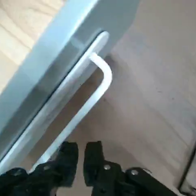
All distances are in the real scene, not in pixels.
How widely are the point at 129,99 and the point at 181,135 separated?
14.7 centimetres

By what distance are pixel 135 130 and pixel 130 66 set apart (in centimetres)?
15.7

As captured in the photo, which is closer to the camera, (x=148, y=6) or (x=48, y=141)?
(x=148, y=6)

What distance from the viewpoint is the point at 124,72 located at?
1.255 feet

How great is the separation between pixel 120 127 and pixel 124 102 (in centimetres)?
6.3

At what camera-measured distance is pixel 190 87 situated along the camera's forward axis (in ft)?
1.204

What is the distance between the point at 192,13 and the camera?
35.3cm

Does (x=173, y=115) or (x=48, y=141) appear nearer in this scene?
(x=173, y=115)

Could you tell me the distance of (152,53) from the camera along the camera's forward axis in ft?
1.217

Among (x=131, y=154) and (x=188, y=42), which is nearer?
(x=188, y=42)

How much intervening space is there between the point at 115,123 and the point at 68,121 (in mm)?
122

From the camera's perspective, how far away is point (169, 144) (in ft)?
1.259

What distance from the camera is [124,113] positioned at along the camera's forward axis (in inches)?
15.40

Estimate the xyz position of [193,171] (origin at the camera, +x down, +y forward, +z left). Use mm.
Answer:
(178, 382, -229)

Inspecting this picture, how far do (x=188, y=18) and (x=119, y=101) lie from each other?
23.7 cm

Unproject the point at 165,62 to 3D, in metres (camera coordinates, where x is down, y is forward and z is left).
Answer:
(-0.081, 0.369, -0.156)

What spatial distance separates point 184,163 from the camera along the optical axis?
1.255 ft

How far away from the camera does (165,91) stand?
37.4cm

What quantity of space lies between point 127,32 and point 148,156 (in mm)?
305

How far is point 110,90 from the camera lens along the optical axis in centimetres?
39.1

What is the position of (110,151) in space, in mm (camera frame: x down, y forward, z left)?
(136, 404, -32)
